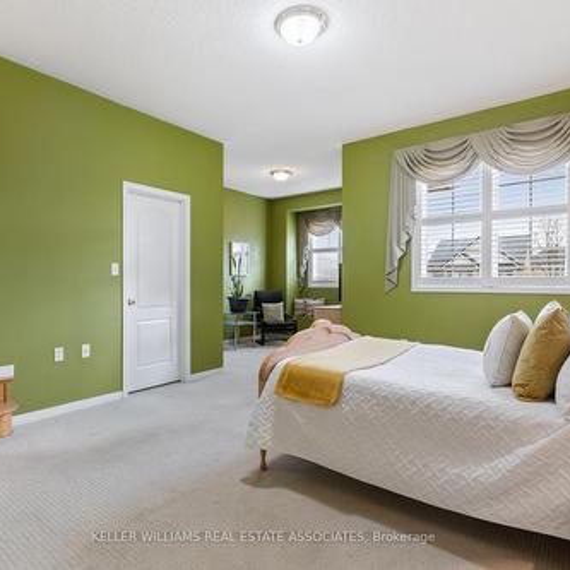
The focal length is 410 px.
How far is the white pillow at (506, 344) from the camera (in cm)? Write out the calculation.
Edges: (519, 311), (492, 387)
Actual size ≈ 39.6 cm
Size in pixels = √((519 − 492)² + (387 − 311)²) = 81 px
Depth = focal length × actual size / size in pixels = 410 × 39.6 / 81 = 200.4 cm
